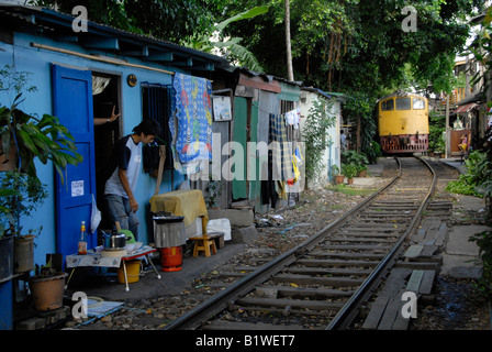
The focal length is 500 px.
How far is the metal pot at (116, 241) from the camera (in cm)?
613.3
